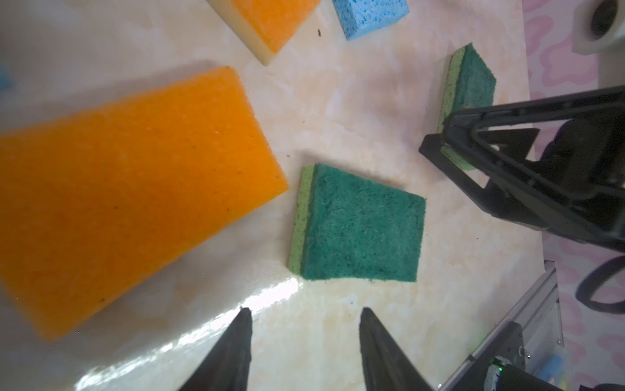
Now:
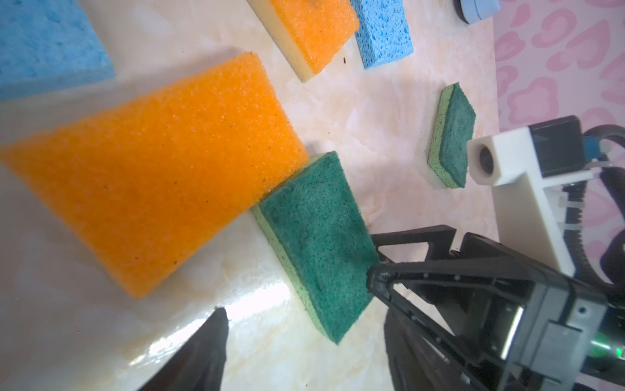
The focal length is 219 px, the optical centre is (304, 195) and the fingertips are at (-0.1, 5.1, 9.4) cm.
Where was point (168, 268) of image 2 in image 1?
[93, 306]
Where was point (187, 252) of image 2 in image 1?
[120, 288]
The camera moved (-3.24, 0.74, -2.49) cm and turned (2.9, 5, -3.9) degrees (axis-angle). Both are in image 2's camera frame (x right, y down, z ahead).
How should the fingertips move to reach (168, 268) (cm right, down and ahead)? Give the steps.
In image 1: (93, 306)
Lens distortion: small
Corrected for the turn = (93, 306) rotated by (-2.9, -5, 3.9) degrees = (37, 315)
Shift in x = 37 - 168 = -131 px
Pixels from centre = 37 - 304 = -267 px
Depth = (focal length * move right - pixels from centre * move ahead) / shift = (219 * (-3.24) - (-267) * (-2.49)) / (-131) = (-709.56 - 664.83) / (-131) = -1374.39 / (-131) = 10.5 cm
Right of the camera ~ -6.5 cm
Down from the camera ~ 3.3 cm
Offset = (right, down, depth) - fingertips = (-6.5, 3.3, 10.5) - (-0.1, 5.1, 9.4) = (-6.4, -1.8, 1.1) cm
If I closed now, would that point be between the fingertips? no
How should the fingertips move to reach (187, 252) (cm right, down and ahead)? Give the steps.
In image 1: (120, 288)
Lens distortion: small
Corrected for the turn = (120, 288) rotated by (-2.9, -5, 3.9) degrees = (73, 295)
Shift in x = 73 - 187 = -114 px
Pixels from centre = 73 - 304 = -231 px
Depth = (focal length * move right - pixels from centre * move ahead) / shift = (219 * (-3.24) - (-231) * (-2.49)) / (-114) = (-709.56 - 575.19) / (-114) = -1284.75 / (-114) = 11.3 cm
Right of the camera ~ -6.1 cm
Down from the camera ~ 2.7 cm
Offset = (right, down, depth) - fingertips = (-6.1, 2.7, 11.3) - (-0.1, 5.1, 9.4) = (-6.0, -2.4, 1.9) cm
If I closed now, would that point be between the fingertips? no
